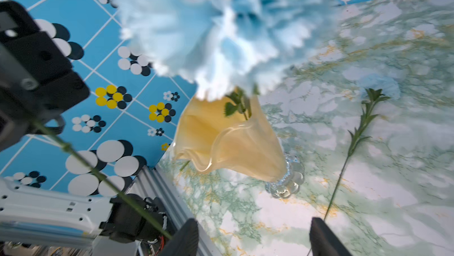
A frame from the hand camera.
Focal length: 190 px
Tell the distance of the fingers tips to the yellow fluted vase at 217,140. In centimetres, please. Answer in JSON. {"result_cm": 12}
